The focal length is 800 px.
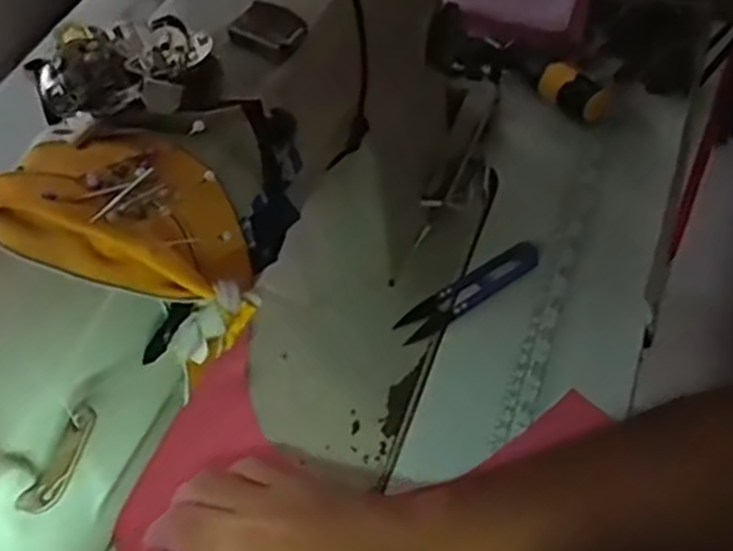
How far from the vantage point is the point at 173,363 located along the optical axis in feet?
0.89

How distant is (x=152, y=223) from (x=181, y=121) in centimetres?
4.3

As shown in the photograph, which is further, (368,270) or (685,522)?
(368,270)

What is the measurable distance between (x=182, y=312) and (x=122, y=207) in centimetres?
4.1

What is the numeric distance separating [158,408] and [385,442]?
200 mm

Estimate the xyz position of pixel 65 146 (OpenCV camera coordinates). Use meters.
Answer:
(-0.109, -0.047, 0.290)

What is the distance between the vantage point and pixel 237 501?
0.37 m

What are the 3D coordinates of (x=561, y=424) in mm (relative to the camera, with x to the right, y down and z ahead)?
(106, 81, 440)

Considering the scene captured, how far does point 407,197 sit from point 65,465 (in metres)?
0.28

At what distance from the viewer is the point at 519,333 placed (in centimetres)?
48.3

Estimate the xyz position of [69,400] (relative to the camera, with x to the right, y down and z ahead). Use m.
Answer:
(-0.088, 0.037, 0.236)

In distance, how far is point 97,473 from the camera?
24.8cm

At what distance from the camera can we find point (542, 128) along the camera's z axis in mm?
585

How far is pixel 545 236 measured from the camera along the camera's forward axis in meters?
0.53

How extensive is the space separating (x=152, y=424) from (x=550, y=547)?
178mm

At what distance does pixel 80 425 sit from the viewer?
22.4 cm

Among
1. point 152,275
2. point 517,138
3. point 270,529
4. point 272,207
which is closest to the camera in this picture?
point 152,275

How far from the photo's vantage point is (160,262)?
0.26 m

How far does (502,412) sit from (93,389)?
10.47 inches

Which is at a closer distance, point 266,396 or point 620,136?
point 266,396

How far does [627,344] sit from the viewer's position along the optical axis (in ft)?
1.54

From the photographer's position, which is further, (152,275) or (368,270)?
(368,270)

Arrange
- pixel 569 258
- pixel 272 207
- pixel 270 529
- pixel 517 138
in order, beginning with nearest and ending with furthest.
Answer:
pixel 272 207
pixel 270 529
pixel 569 258
pixel 517 138
